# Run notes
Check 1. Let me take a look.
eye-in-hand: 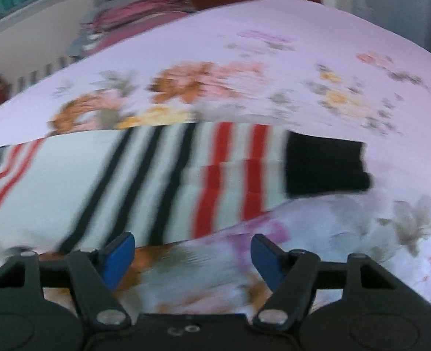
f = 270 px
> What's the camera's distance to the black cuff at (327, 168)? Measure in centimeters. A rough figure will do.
about 22 centimeters
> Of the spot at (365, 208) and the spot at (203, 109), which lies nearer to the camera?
the spot at (365, 208)
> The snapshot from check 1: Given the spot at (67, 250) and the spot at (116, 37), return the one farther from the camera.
the spot at (116, 37)
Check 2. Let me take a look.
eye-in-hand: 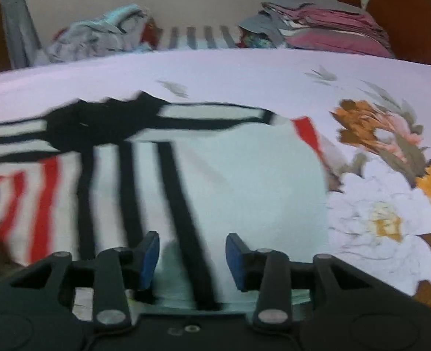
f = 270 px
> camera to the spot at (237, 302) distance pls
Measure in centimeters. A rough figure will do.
about 14 centimeters
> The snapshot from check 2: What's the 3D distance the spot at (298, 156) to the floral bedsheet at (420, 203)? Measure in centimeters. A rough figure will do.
about 14 centimeters
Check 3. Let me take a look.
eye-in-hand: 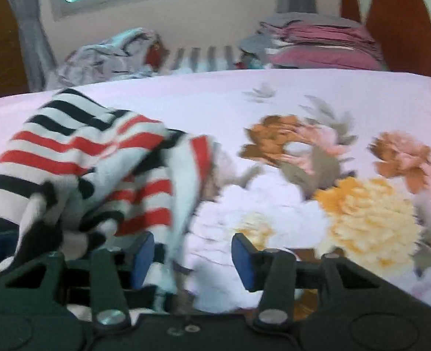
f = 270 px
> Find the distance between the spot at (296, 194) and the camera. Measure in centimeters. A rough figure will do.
about 26 centimeters
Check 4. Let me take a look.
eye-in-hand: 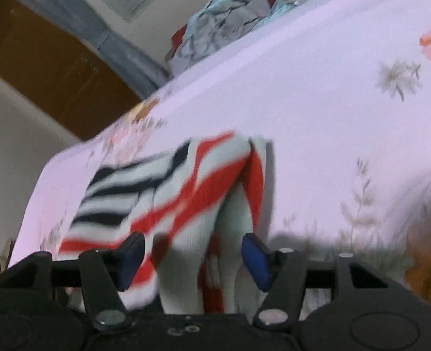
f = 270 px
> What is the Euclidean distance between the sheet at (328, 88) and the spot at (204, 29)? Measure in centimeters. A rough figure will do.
about 101 centimeters
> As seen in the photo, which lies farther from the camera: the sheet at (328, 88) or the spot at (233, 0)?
the spot at (233, 0)
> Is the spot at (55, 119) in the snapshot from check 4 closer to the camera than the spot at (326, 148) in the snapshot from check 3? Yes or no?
no
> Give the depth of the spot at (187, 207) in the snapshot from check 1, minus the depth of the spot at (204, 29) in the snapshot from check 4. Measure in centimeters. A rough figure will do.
-84 centimeters
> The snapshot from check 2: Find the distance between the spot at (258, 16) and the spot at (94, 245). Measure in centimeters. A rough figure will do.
about 127 centimeters
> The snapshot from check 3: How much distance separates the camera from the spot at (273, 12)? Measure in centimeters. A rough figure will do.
about 154 centimeters
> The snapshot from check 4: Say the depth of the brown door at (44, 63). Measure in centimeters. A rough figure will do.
about 169 centimeters
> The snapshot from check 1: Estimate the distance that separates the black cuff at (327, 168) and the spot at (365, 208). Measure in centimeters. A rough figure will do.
about 5 centimeters
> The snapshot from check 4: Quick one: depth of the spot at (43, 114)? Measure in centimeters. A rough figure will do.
about 209 centimeters
